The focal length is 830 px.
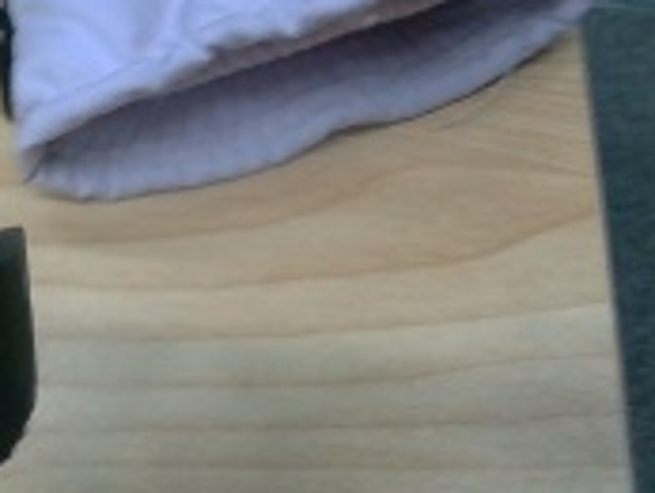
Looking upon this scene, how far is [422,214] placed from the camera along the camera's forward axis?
15.6 cm

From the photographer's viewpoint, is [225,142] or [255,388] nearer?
[255,388]

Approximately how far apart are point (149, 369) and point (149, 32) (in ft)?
0.19

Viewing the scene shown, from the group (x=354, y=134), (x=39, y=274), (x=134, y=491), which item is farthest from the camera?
(x=354, y=134)

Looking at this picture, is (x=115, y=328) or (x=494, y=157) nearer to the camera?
(x=115, y=328)

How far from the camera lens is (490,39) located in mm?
167

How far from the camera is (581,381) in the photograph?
13.4cm

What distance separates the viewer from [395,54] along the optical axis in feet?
0.53

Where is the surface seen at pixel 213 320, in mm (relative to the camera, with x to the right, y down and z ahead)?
(-20, 13, 141)

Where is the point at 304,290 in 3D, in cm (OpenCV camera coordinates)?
(-0.4, 0.8, 14.5)

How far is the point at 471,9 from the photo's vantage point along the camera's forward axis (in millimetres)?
167

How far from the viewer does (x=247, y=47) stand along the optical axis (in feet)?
0.46

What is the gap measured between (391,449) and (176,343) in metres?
0.04

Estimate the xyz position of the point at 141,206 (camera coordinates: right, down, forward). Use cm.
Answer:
(-3.6, -0.8, 15.6)

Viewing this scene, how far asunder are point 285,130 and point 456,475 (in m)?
0.07

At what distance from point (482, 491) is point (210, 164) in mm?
76

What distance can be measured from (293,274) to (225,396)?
1.03 inches

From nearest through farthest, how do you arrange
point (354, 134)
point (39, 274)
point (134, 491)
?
1. point (134, 491)
2. point (39, 274)
3. point (354, 134)

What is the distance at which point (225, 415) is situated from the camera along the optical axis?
13.0 centimetres

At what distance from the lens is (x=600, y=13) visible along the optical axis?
3.826 feet

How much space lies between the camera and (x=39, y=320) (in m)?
0.14

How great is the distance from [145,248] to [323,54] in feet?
0.16

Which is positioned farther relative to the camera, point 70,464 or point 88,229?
point 88,229
